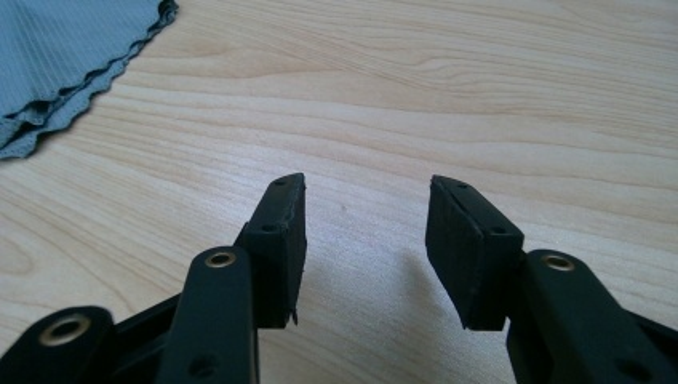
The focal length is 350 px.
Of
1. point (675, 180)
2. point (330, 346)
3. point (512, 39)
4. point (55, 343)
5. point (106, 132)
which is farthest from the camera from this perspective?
point (512, 39)

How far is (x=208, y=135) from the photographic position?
5.87 inches

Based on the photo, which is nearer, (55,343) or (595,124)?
(55,343)

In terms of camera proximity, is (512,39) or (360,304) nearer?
(360,304)

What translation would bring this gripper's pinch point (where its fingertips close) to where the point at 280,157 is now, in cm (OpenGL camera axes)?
(-3.2, 2.0, -2.9)

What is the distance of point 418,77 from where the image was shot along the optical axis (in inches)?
6.51

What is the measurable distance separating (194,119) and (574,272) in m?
0.149

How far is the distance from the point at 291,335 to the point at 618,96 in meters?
0.173

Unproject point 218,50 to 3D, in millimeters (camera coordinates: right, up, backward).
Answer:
(-63, 74, -181)

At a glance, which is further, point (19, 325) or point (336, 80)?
point (336, 80)

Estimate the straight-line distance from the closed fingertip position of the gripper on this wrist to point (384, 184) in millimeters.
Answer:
24

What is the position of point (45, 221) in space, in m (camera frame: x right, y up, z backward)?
(-0.109, -0.011, -0.128)

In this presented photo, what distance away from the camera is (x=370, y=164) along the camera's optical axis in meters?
0.139

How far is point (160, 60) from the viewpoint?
17.8 centimetres

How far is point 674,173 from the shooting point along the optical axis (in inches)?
5.22

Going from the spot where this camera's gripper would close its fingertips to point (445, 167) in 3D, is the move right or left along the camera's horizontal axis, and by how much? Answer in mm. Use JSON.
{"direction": "right", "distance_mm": 33}

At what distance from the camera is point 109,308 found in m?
0.110

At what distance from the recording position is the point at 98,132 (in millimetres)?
152

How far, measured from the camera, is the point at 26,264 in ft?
0.391

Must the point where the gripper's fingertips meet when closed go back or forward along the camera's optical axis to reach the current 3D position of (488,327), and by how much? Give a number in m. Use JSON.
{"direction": "back", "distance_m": 0.037}

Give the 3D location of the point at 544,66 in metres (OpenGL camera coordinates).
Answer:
(0.100, 0.061, -0.168)

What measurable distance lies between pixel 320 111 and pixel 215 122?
0.047 m

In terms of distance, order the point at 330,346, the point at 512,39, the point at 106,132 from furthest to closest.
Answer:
the point at 512,39 > the point at 106,132 > the point at 330,346

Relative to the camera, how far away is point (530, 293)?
0.206 feet

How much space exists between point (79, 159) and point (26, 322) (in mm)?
66

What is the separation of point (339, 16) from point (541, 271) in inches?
6.97

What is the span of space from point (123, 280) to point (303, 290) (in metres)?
0.060
